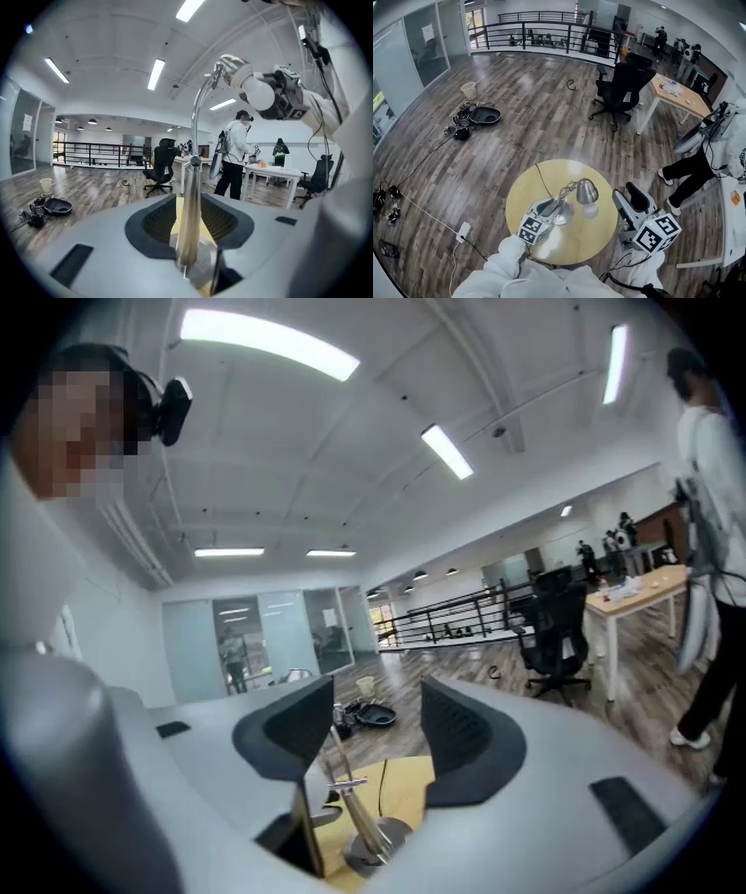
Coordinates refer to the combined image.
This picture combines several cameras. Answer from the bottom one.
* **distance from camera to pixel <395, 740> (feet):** 4.5
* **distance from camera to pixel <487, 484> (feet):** 9.4
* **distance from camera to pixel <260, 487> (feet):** 8.5
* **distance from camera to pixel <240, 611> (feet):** 11.5
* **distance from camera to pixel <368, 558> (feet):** 18.6
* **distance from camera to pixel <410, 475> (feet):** 10.5
